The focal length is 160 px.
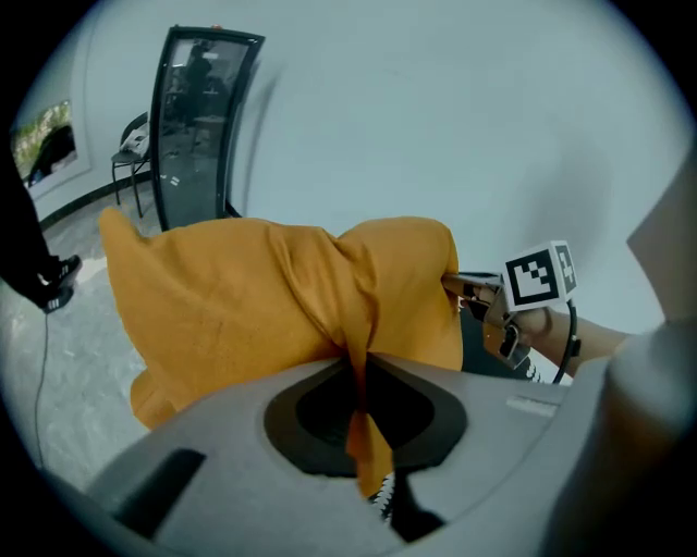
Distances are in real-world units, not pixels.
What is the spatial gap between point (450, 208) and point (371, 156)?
0.886 ft

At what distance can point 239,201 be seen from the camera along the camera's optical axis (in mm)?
812

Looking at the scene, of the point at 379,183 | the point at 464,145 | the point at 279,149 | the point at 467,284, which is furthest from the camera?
the point at 279,149

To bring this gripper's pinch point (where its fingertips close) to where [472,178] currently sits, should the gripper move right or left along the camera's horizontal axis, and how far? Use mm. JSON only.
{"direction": "right", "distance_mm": 296}

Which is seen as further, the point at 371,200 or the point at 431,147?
the point at 371,200

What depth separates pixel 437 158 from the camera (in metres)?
0.34

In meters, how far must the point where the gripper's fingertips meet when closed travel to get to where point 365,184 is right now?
0.50

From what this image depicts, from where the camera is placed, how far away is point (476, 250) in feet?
1.28

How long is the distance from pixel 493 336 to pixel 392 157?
48.1 centimetres

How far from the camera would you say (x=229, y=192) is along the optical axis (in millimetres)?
821

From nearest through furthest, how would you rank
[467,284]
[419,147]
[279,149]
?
[467,284], [419,147], [279,149]

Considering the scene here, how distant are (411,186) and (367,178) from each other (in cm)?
13.6

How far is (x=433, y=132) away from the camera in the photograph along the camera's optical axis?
312 mm

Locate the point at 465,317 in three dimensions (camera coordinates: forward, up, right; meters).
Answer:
(0.417, -0.118, 0.332)

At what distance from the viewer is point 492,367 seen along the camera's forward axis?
1.333ft

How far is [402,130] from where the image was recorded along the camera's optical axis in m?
0.34

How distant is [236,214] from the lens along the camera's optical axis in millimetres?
850

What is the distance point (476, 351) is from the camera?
418 millimetres

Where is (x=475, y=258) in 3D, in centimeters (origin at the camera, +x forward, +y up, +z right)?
(39.9, 5.2, 34.8)

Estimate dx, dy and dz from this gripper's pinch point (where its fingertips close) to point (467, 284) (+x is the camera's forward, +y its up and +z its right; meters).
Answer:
(0.108, 0.042, 0.166)

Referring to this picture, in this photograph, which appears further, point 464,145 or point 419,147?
point 419,147

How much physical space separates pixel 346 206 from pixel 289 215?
1.004 feet

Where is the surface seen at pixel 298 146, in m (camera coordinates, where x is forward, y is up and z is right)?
(0.500, 0.486, -0.196)

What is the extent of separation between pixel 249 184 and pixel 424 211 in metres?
0.85
